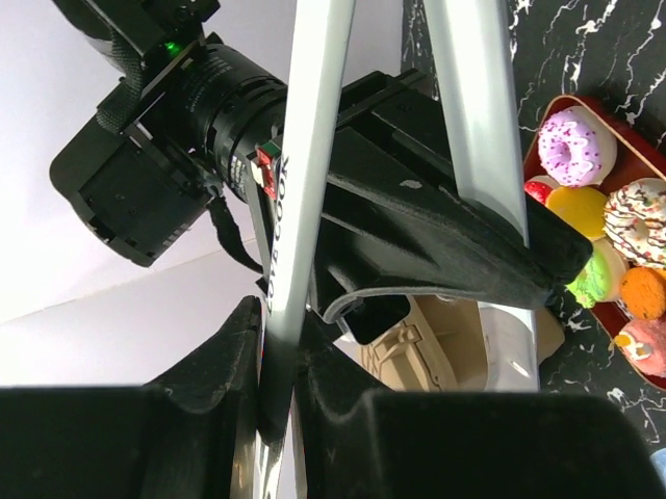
- In the camera image, with column numbers increasing rightward, does the pink donut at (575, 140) have a larger or smaller column number than the gripper?
A. larger
B. smaller
- A. larger
- If I crop the image to keep only what lies left of the gripper, will the pink donut still be in the crop?
A. no
B. yes
- A. no
